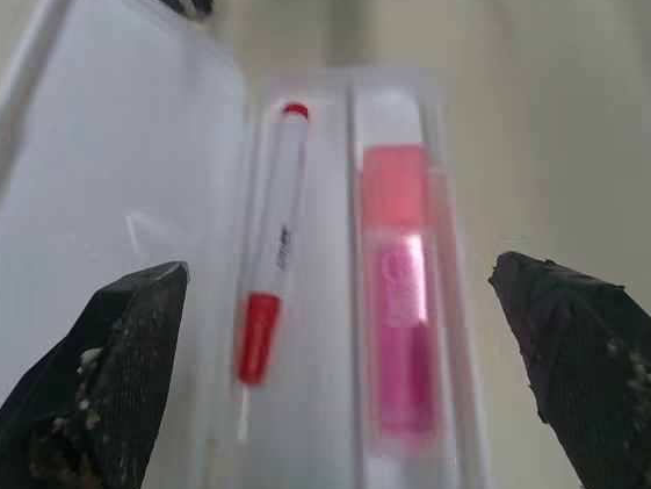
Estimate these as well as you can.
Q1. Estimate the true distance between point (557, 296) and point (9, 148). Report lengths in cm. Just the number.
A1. 14.8

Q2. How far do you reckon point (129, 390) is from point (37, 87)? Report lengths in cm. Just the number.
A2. 12.0

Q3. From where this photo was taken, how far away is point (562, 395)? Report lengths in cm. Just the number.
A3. 7.9

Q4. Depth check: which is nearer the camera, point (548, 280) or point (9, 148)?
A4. point (548, 280)

